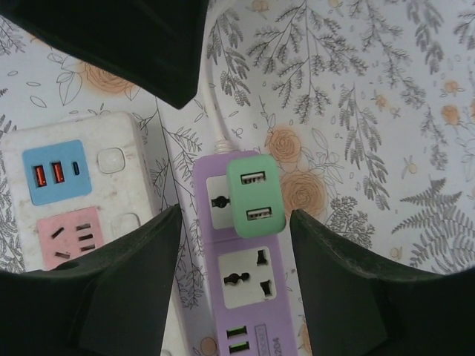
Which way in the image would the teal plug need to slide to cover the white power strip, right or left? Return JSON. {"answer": "left"}
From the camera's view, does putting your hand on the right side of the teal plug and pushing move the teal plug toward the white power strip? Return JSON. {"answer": "yes"}
